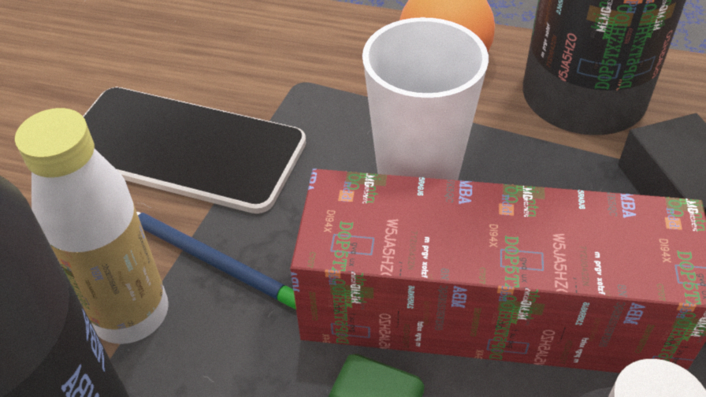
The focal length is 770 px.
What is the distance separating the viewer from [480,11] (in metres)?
0.528

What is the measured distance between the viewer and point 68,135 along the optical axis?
0.332 meters

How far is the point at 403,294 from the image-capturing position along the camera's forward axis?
378mm

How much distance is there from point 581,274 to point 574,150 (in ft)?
0.552

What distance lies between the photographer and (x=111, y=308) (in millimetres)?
400

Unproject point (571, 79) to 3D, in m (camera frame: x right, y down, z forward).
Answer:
(0.140, -0.077, 0.497)

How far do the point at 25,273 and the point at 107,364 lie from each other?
0.284 ft

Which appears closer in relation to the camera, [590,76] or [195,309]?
[195,309]

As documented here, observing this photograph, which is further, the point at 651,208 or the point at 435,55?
the point at 435,55

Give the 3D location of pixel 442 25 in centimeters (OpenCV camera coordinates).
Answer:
(5.0, -9.6, 42.9)

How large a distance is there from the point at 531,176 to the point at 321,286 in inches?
7.33

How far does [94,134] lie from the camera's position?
524 millimetres

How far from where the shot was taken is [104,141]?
0.519 m

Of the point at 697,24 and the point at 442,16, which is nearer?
the point at 442,16

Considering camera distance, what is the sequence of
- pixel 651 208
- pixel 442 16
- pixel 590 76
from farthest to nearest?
1. pixel 442 16
2. pixel 590 76
3. pixel 651 208

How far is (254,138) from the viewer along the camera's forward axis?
51.8 centimetres

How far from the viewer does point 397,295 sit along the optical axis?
1.245 feet

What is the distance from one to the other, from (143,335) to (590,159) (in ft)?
0.991

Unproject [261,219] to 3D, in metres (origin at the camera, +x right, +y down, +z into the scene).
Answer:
(-0.057, 0.013, 0.482)

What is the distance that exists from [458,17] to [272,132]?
148 millimetres

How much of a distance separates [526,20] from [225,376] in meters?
1.350

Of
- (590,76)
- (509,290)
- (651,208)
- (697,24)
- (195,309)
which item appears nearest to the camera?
(509,290)

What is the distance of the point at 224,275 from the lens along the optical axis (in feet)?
1.493
